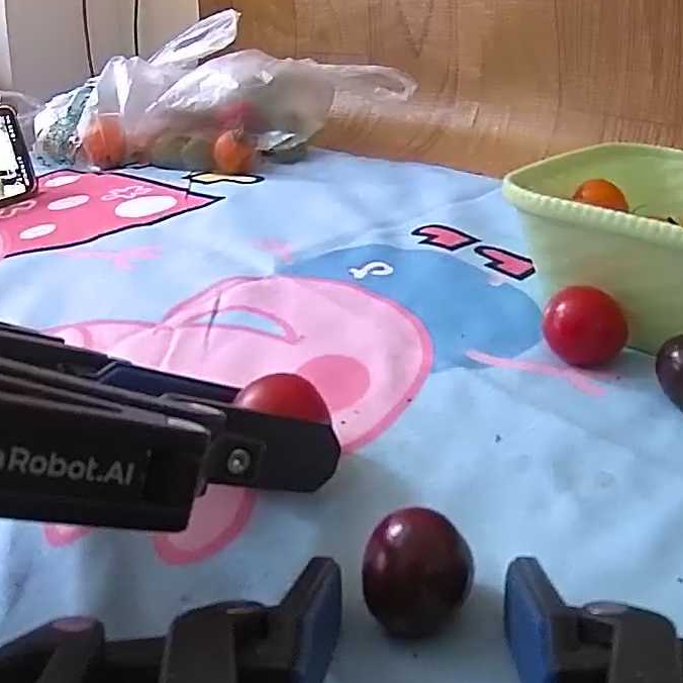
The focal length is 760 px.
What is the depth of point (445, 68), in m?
0.531
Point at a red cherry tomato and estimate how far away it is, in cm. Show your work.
Position in the image: (586, 330)
Opposite edges: (554, 296), (614, 356)
Span in pixels = √((614 − 554)² + (356 − 296)²) = 85 px
Physical span ≈ 2.9 cm
Distance = focal length × physical span / span in pixels = 760 × 2.9 / 85 = 25.9 cm
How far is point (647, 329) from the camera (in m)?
0.259
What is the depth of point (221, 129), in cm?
49.3
